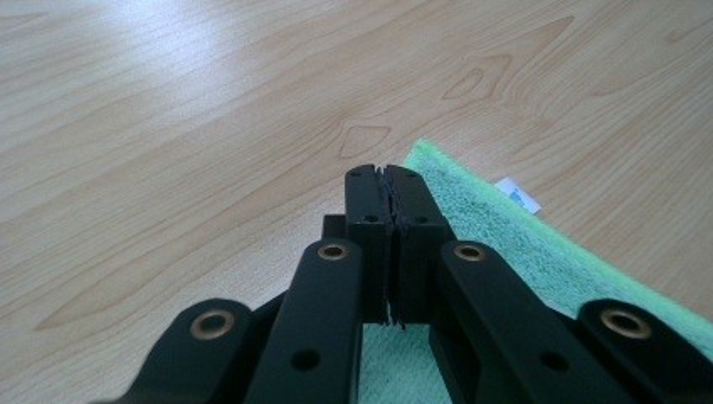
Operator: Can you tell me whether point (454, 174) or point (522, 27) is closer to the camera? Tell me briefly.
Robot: Point (454, 174), it seems.
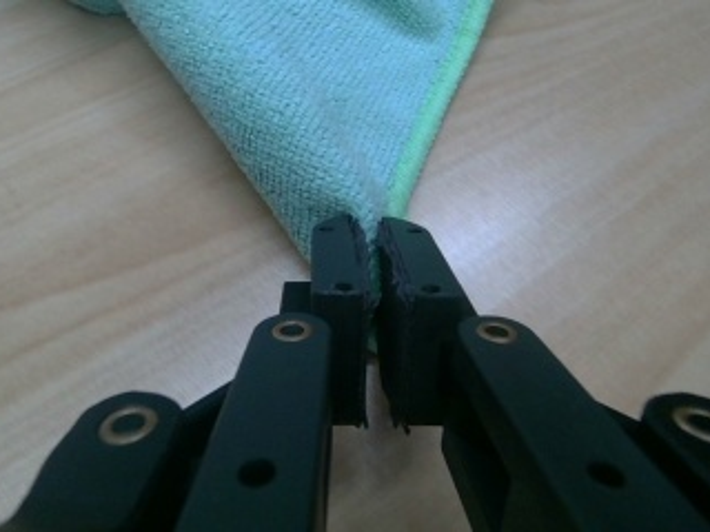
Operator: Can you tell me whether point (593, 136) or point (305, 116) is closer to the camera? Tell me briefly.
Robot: Point (305, 116), it seems.
